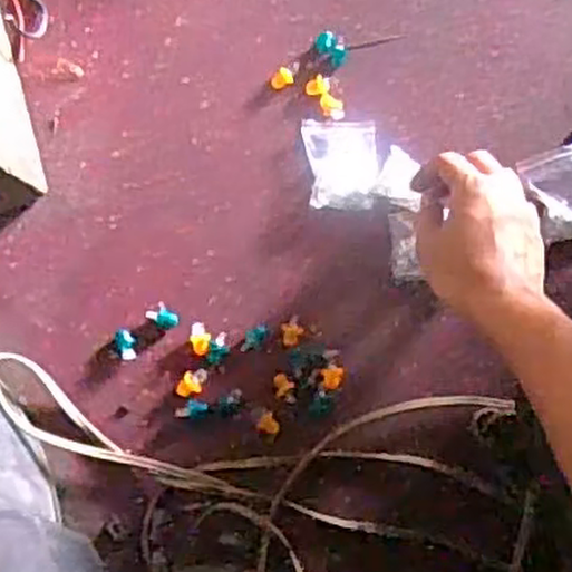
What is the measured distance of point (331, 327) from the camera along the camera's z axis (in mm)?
665

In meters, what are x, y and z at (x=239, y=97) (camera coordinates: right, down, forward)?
(-0.039, -0.157, 0.703)

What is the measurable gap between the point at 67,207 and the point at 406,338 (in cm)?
29.2

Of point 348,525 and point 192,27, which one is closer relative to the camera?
point 348,525

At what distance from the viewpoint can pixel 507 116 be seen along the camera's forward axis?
0.686 m

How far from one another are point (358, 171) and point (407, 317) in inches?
4.86

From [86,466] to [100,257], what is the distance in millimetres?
164

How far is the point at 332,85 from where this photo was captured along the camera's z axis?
0.692 meters

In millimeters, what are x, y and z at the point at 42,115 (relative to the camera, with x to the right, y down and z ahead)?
(-201, -142, 708)

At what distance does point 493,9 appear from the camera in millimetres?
701

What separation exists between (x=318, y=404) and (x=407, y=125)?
0.237 meters

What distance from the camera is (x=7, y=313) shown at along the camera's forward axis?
697 mm

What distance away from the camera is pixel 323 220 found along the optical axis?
0.679m

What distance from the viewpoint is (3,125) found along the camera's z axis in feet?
2.078

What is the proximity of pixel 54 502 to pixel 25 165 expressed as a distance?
255 mm

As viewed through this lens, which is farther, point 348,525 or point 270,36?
point 270,36

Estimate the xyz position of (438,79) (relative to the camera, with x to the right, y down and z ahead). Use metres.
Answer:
(0.128, -0.173, 0.698)

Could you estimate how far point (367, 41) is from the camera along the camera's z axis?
70.1cm

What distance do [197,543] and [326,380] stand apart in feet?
0.498

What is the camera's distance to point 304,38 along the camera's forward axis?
2.308ft
